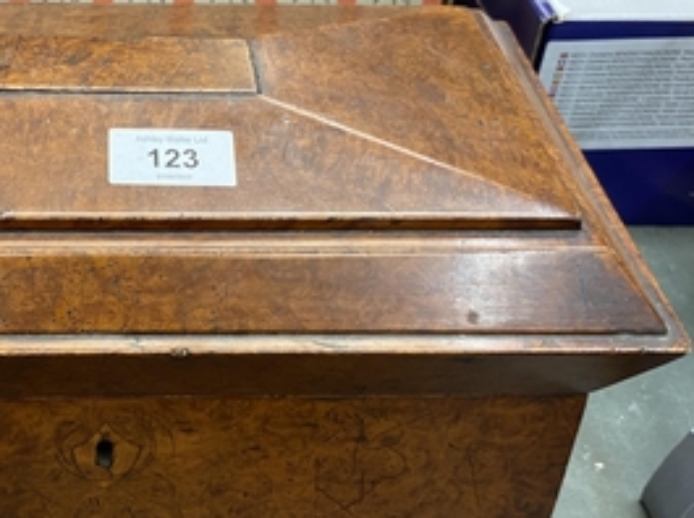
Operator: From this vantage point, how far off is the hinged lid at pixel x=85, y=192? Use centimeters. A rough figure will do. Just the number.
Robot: 47
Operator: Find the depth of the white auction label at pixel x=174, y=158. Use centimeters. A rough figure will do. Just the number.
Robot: 48
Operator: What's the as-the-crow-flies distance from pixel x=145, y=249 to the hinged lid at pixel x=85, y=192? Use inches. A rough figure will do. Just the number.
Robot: 1
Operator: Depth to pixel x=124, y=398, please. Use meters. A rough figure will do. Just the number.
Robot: 0.47
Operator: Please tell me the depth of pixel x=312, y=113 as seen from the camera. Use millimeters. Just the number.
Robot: 489
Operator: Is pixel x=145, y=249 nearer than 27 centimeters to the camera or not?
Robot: no
